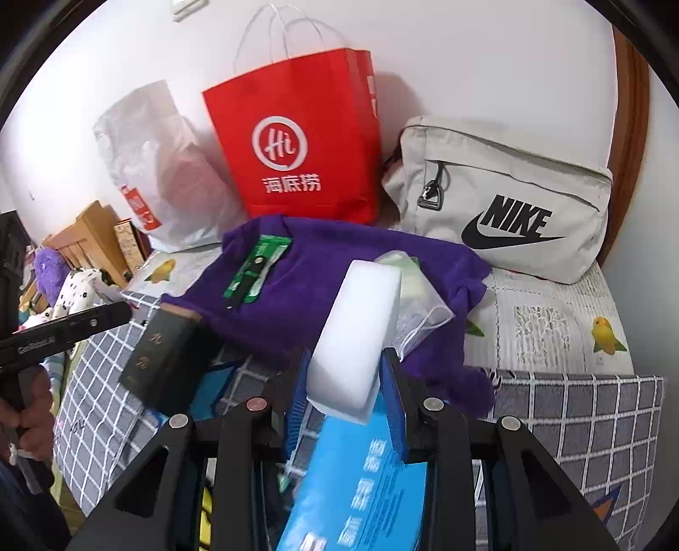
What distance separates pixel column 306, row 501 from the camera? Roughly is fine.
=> 13 cm
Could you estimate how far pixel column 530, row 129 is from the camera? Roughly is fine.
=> 30 cm
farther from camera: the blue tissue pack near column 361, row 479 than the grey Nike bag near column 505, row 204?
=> no
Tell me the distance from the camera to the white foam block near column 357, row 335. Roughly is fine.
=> 12 cm
